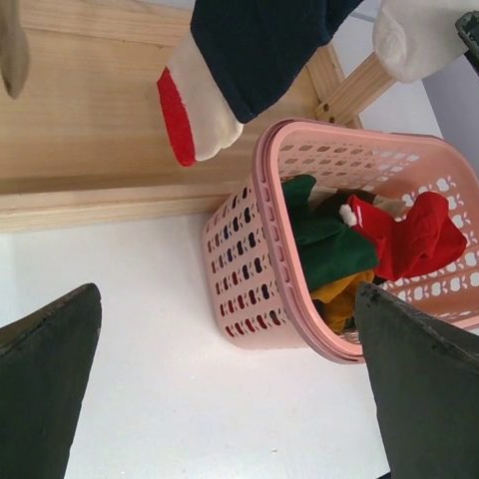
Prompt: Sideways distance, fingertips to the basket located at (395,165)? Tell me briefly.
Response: Something like 18.6 centimetres right.

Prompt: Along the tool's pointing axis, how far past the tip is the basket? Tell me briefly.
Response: It's 28.9 centimetres.

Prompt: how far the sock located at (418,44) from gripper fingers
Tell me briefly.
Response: That's about 32.4 centimetres.

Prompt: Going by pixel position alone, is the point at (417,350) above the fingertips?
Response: No.

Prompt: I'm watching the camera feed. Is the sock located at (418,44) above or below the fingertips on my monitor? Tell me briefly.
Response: The sock located at (418,44) appears above the fingertips in the image.

